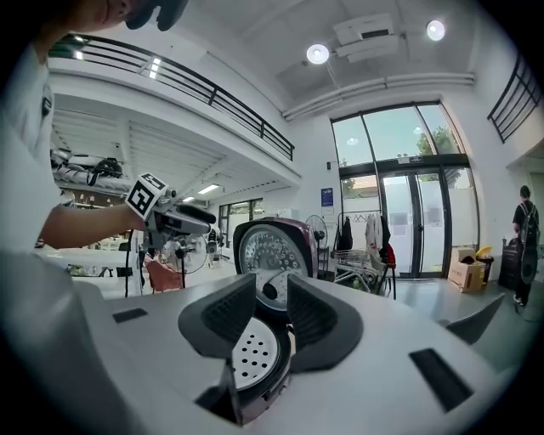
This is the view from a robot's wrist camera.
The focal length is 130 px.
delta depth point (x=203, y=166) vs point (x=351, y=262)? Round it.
0.4 m
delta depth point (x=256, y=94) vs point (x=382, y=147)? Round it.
0.4 m
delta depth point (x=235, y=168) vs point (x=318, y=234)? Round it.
0.8 m
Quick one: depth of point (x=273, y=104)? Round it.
3.3 m
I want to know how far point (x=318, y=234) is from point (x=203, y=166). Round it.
3.1 m
